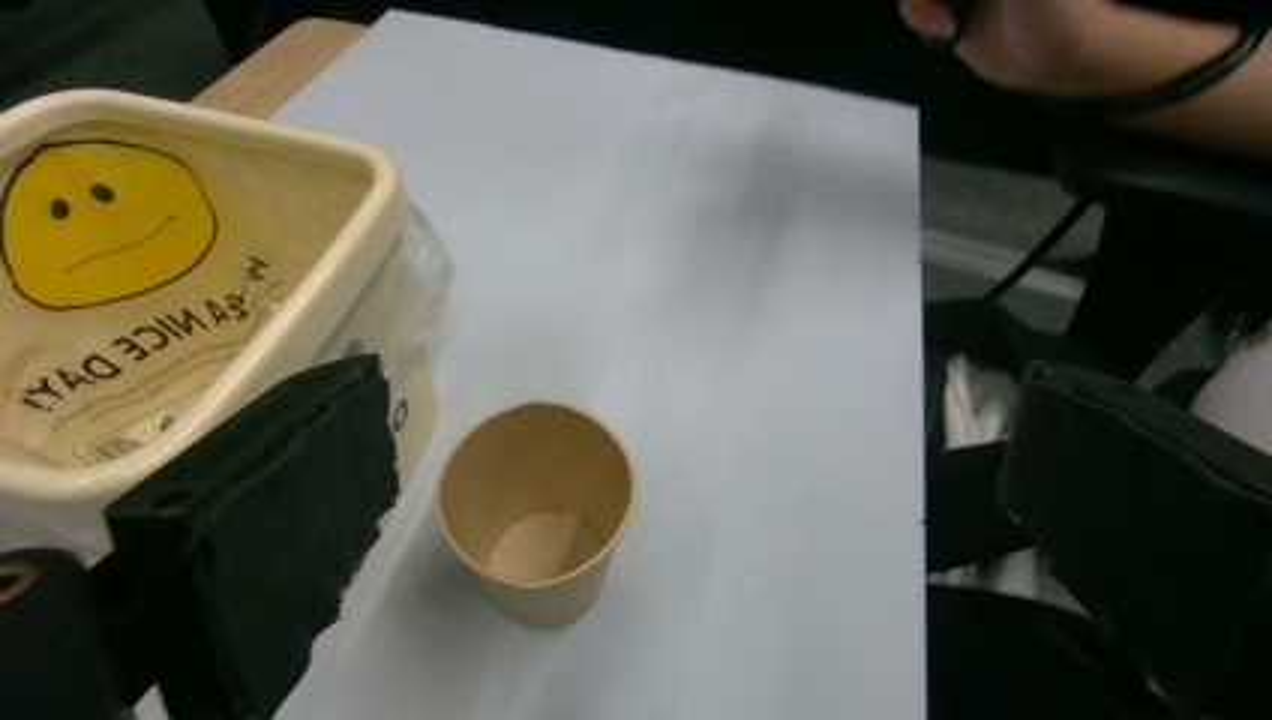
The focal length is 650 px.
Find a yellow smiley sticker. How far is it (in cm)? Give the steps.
Pixel: (109, 217)
Edge pixels: (108, 142), (108, 301)
Size in pixels = 301 − 142 = 159 px
Actual size ≈ 7.1 cm
Depth = focal length × actual size / size in pixels = 650 × 7.1 / 159 = 29.0 cm
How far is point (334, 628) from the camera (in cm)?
27.8
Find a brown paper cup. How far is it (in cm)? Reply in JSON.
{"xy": [535, 484], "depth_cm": 29.7}
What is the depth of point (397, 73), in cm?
55.7
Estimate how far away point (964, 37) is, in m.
0.391
